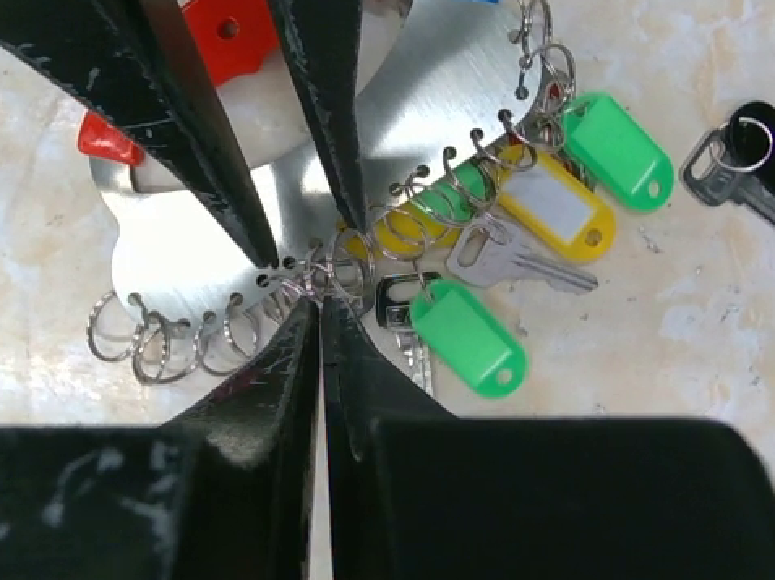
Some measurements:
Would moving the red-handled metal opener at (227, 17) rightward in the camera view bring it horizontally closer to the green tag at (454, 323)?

yes

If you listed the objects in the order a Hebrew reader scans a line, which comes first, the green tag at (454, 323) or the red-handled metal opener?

the green tag

